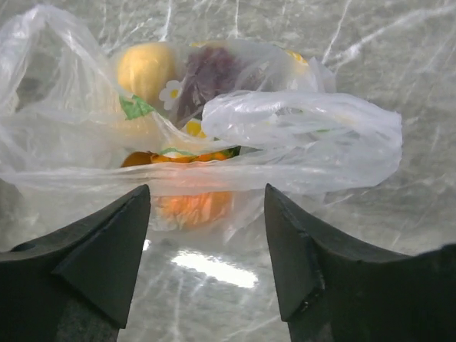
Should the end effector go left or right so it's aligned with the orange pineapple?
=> It's left for the orange pineapple.
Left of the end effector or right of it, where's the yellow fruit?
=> Pretty sure it's left.
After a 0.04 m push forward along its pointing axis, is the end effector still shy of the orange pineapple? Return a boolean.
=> true
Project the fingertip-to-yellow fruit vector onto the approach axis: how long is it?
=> Something like 0.231 m.
